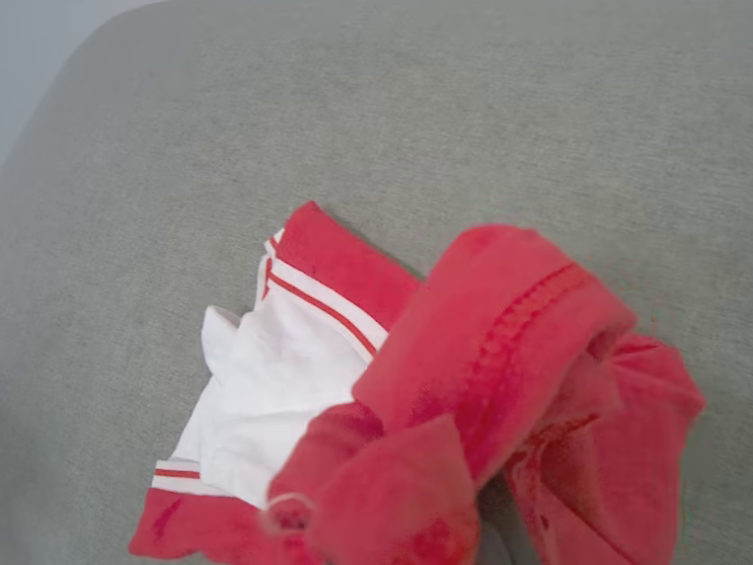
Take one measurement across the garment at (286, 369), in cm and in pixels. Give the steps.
Physical size ≈ 18.3 cm
Endpoints: (221, 561), (337, 223)
Size in pixels = √((337 − 221)² + (561 − 223)²) = 357 px
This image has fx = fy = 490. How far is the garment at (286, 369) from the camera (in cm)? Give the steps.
Distance = focal length × physical size / size in pixels = 490 × 18.3 / 357 = 25.1 cm
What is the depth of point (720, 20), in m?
0.27
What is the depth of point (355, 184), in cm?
29.2
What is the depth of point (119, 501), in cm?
29.2
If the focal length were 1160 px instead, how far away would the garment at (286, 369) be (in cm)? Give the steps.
Distance = focal length × physical size / size in pixels = 1160 × 18.3 / 357 = 59.5 cm
